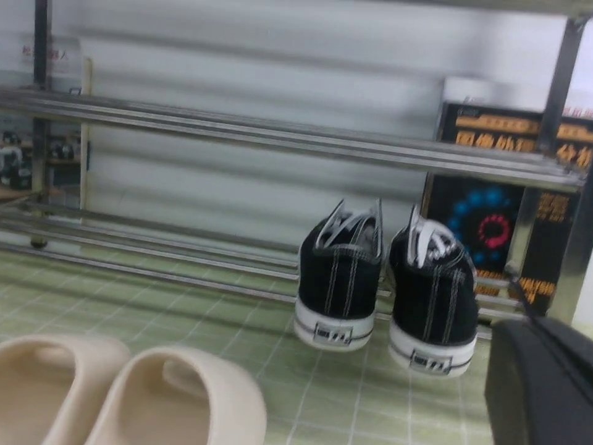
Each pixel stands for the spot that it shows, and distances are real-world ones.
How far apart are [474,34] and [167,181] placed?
1.586ft

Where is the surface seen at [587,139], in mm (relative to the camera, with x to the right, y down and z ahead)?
(350, -99, 679)

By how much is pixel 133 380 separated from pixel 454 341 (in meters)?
0.28

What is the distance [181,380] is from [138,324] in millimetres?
233

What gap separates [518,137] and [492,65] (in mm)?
108

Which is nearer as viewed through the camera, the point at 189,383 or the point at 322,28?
the point at 189,383

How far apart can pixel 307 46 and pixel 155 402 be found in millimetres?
523

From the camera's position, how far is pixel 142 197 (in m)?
0.88

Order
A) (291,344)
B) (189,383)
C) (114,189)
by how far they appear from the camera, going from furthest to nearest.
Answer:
(114,189), (291,344), (189,383)

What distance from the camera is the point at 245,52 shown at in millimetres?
786

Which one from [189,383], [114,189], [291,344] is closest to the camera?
[189,383]

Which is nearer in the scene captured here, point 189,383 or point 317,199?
point 189,383

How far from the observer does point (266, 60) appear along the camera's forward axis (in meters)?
0.78

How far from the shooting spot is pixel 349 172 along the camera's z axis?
2.636 feet

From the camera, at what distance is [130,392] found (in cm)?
40.5

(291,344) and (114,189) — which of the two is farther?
(114,189)

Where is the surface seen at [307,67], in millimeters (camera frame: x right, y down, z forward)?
(16, -214, 774)

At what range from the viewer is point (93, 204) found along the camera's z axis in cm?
88.9

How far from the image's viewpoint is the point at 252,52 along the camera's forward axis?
784mm

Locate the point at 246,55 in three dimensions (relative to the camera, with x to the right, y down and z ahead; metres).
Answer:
(-0.070, -0.233, 0.787)

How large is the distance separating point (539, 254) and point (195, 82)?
1.716ft

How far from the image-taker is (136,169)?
86.6 centimetres

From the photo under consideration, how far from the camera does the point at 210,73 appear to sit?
2.630 feet
